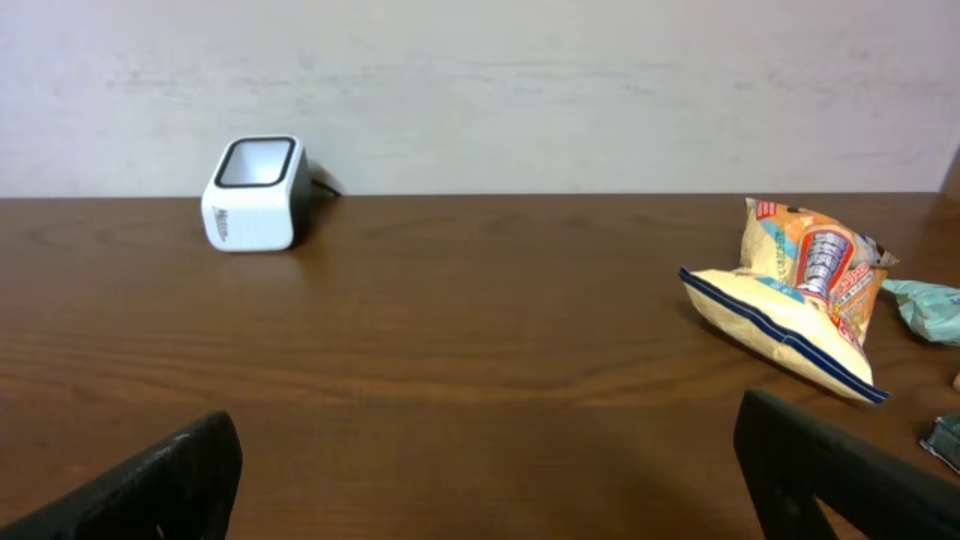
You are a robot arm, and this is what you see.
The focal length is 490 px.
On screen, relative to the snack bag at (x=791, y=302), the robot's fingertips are lower.
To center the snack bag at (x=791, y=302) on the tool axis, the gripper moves 210 millimetres right and 84 millimetres down.
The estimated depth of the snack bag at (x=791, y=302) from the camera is 324 millimetres.
